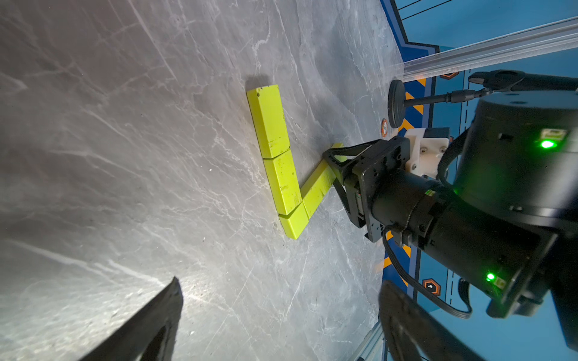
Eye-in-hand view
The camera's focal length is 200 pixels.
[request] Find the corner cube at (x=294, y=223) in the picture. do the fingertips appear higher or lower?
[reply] lower
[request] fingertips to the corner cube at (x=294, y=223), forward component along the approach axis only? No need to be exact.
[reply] ~0.12 metres
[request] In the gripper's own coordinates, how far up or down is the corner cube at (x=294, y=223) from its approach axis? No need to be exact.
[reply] down by 0.06 metres
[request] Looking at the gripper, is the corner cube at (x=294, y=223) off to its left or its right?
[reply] right
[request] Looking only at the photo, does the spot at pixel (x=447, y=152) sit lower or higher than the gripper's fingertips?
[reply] higher
